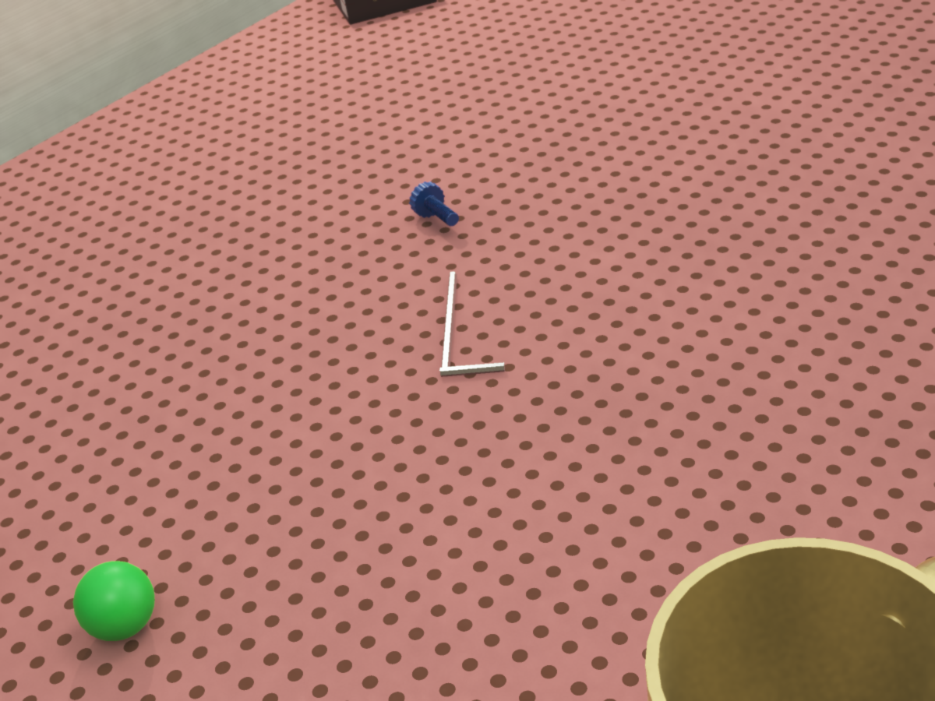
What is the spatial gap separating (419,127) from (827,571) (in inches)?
19.74

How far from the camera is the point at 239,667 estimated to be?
1.483 ft

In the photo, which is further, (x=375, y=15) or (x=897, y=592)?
(x=375, y=15)

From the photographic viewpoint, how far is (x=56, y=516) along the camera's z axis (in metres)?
0.530

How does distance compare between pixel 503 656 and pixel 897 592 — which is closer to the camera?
pixel 897 592

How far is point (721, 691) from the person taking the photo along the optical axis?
13.55 inches

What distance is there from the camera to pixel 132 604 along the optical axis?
1.494ft

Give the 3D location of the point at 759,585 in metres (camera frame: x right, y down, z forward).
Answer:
(0.076, 0.061, 0.322)

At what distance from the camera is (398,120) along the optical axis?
77.5cm

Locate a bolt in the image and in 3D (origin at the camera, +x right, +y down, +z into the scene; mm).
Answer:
(432, 203), at (-19, -79, 666)

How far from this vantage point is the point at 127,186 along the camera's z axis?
75.5cm

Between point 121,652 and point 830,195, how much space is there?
1.354 ft

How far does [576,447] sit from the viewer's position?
0.519 meters

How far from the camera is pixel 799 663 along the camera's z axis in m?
0.343

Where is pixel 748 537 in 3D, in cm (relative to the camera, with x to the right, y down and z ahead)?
(10.6, 7.1, 46.8)

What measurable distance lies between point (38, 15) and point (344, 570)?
0.548m

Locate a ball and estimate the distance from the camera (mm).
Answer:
[114, 600], 452 mm

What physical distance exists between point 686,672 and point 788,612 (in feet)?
0.105
